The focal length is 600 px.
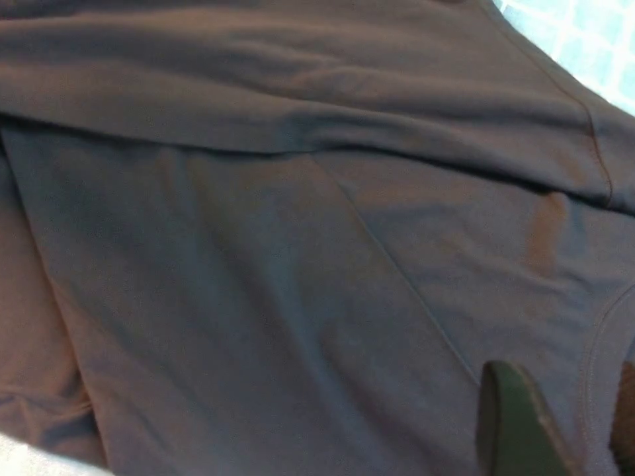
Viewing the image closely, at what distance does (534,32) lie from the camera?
452 millimetres

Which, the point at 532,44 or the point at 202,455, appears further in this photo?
the point at 532,44

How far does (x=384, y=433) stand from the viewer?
1.105 ft

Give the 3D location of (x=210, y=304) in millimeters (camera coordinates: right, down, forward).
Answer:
(-61, 38, 349)

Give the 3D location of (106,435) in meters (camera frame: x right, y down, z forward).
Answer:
(-0.110, 0.103, 0.320)

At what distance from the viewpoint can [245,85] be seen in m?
0.401

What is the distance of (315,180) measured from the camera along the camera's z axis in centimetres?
38.4

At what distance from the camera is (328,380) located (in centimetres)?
34.3

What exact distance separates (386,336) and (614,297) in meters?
0.158

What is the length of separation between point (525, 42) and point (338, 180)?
188 mm

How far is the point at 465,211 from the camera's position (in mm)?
390

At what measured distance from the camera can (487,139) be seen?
0.409m

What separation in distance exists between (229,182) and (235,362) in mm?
111

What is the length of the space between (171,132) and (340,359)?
0.175 meters

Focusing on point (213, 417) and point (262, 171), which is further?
point (262, 171)

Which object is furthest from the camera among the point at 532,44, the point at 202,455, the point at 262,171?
the point at 532,44

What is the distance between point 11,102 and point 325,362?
0.808 feet

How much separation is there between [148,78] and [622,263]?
33.4 centimetres

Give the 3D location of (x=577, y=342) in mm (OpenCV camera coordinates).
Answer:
(164, 66, 370)

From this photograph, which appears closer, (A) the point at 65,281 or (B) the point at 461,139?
(A) the point at 65,281

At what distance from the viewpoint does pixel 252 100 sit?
0.397m

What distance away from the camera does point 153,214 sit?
1.196 ft

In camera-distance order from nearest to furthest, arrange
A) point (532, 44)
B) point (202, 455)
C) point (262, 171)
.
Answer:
point (202, 455) < point (262, 171) < point (532, 44)
